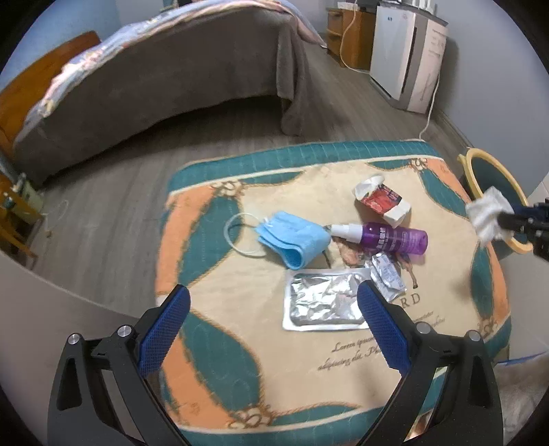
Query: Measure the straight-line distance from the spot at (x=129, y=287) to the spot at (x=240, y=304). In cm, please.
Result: 45.3
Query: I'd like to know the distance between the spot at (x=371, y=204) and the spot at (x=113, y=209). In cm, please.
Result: 81.3
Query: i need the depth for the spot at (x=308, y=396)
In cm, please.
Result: 16.3
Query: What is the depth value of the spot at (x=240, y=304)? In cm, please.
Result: 22.0
